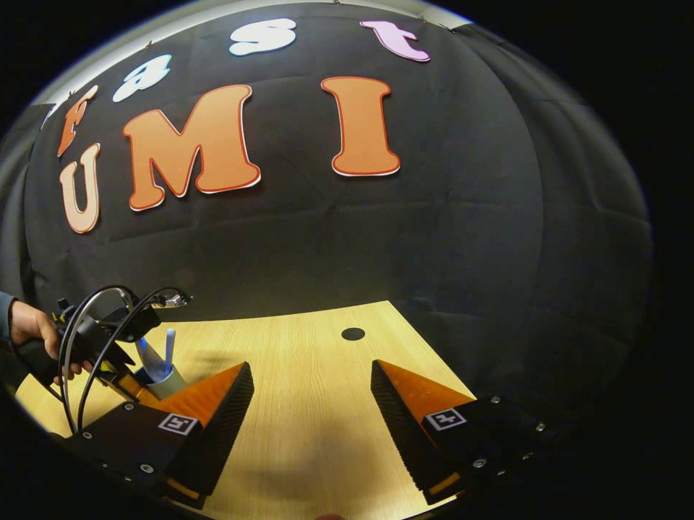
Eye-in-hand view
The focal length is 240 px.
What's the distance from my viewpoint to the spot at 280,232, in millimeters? Looks like 493 millimeters.
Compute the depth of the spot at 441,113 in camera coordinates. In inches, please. The depth is 16.8 inches.
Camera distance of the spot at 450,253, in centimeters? 57.6 centimeters from the camera.
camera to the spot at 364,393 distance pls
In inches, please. About 11.4 inches from the camera.
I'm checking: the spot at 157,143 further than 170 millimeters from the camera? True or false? true
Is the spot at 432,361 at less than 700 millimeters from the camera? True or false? true
